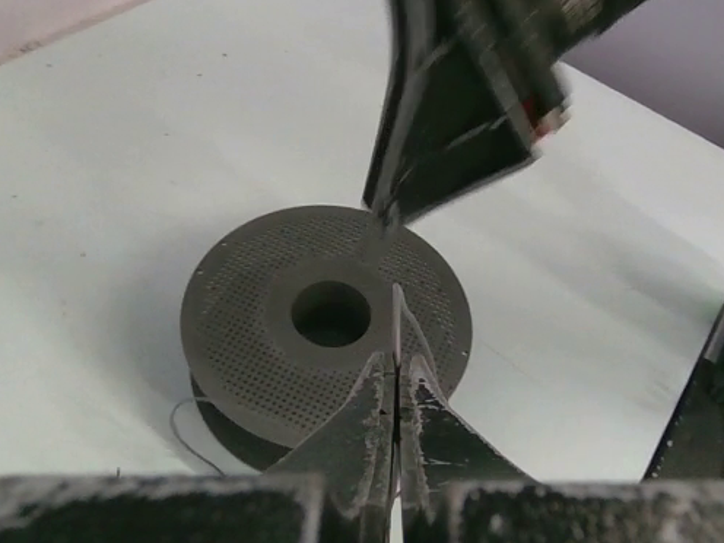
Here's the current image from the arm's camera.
Depth of the point at (132, 351) from the viewer? A rough figure will do. -> 19 inches
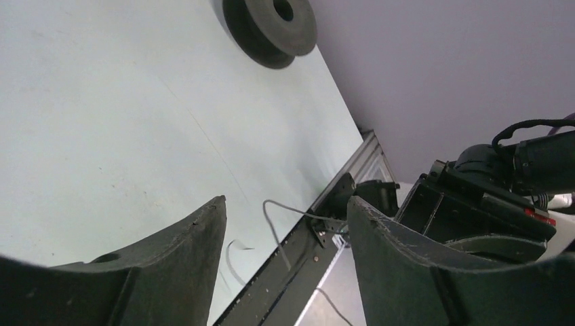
Depth of the point at (169, 255) from the viewer? A rough figure will do. -> 3 inches
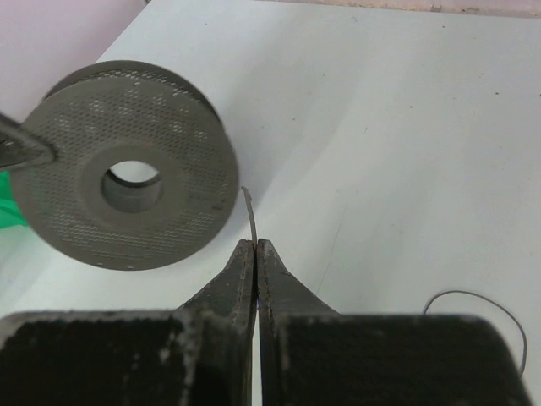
Depth of the point at (60, 180) from the viewer? A rough figure will do. -> 12 inches
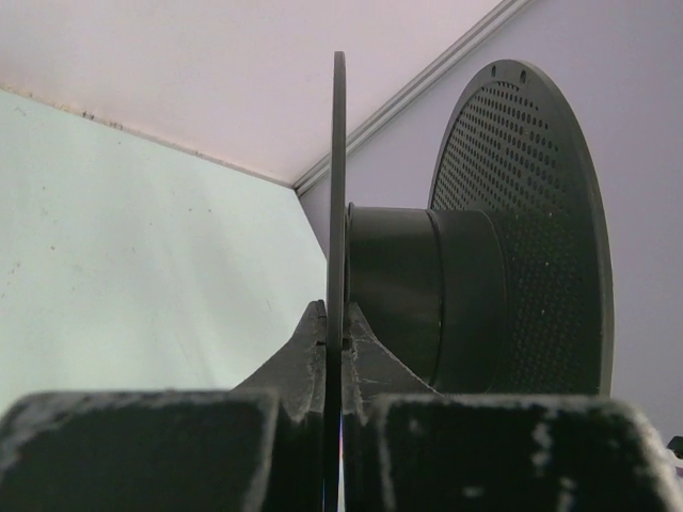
Depth of the point at (575, 241) from the viewer? A rough figure will do. -> 5 inches
